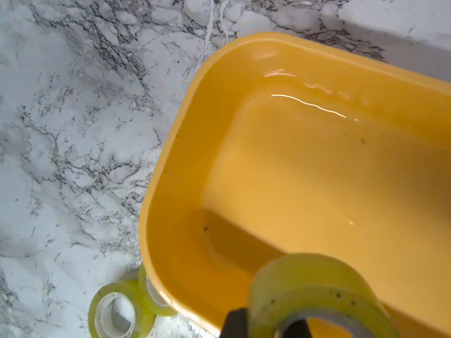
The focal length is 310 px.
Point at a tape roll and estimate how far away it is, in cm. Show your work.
Location: (121, 316)
Endpoints: (90, 333), (147, 300)
Apparent size = sqrt((147 - 90)**2 + (333 - 300)**2) = 66 px
True size ~ 5.1 cm
Depth = focal length * true size / apparent size = 310 * 5.1 / 66 = 24.0 cm
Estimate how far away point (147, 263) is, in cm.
18.6
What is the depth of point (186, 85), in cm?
27.6
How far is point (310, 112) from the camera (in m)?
0.241
